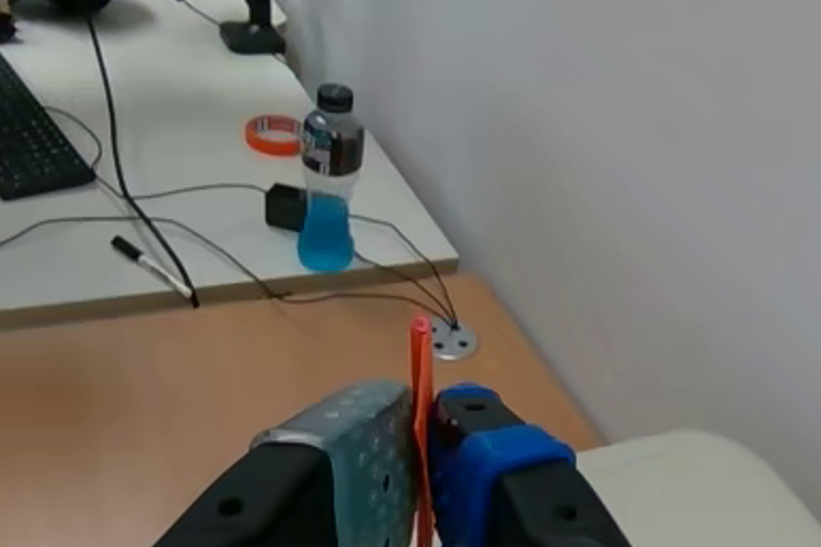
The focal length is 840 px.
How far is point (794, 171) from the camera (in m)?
0.64
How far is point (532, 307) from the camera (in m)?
1.02
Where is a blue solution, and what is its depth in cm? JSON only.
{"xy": [324, 243], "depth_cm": 102.7}
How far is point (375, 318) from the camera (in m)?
1.00
